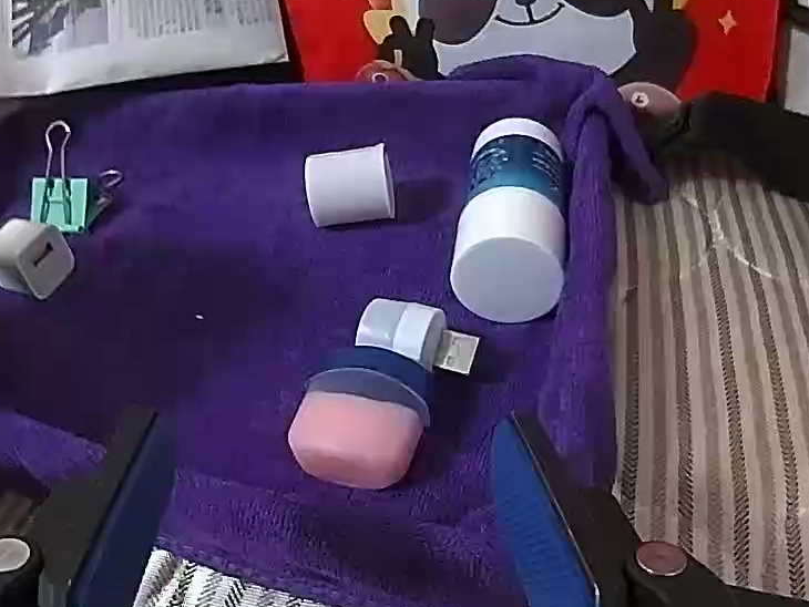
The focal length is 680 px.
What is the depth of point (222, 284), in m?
0.259
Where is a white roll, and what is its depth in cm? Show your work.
Location: (347, 183)
Edge pixels: (305, 192), (391, 180)
Size in pixels = √((391 - 305)² + (192 - 180)²) = 87 px
Physical size ≈ 3.3 cm
Distance from the camera = focal length × physical size / size in pixels = 680 × 3.3 / 87 = 25.8 cm
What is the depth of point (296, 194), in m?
0.298
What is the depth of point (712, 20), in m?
0.242
